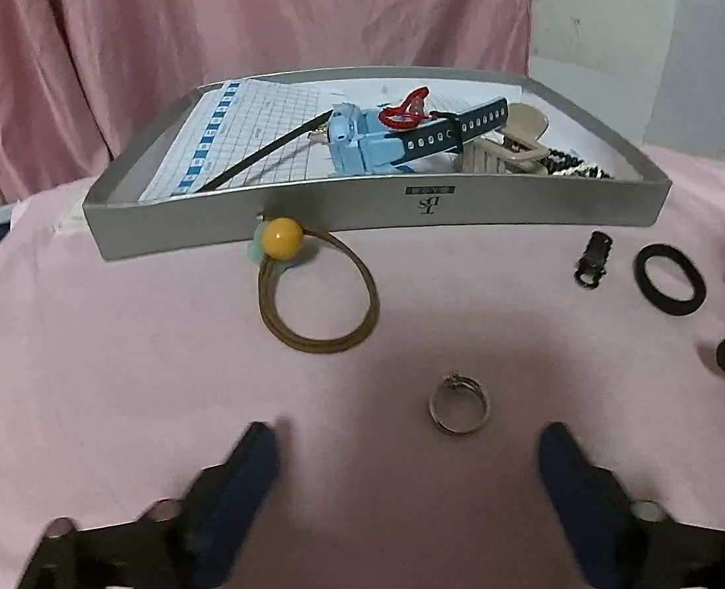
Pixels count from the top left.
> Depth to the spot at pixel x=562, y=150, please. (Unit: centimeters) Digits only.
28.9
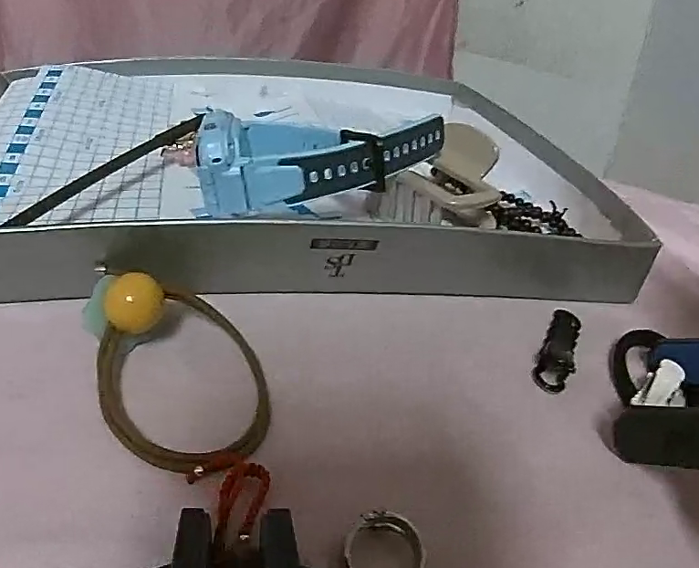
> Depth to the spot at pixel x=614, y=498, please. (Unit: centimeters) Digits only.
15.3
